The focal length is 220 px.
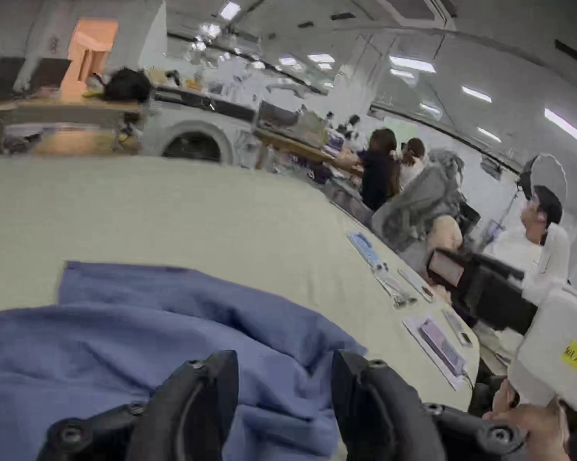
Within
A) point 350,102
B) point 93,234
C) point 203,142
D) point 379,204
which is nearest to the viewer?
point 93,234

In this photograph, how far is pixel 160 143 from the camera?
99.9 centimetres

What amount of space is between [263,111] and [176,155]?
2.325 feet

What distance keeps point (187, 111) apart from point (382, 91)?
771.4cm

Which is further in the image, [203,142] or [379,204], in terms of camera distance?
[379,204]

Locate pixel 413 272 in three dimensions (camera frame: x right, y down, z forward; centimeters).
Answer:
(47.8, 15.0, 75.8)

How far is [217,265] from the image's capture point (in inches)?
14.70

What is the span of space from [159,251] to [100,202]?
22.0cm

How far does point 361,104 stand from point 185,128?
20.955 ft

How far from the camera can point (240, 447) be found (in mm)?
139

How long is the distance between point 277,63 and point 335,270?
866.0cm

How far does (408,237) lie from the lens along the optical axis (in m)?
1.250

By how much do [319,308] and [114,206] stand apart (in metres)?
0.471

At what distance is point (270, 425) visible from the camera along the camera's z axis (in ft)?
0.529

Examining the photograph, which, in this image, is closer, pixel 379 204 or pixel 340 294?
pixel 340 294

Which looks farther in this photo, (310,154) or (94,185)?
(310,154)

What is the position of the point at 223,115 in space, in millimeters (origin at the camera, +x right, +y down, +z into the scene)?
(-339, -627, 1076)

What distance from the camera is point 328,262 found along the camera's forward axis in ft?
1.787

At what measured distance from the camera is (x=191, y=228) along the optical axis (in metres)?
0.435

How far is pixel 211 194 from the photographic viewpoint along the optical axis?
0.617m

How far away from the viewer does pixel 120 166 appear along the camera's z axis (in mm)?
563

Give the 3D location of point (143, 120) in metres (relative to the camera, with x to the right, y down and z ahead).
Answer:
(-0.705, -0.568, 0.883)

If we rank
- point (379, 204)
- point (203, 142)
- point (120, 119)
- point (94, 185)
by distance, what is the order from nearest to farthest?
point (94, 185), point (120, 119), point (203, 142), point (379, 204)
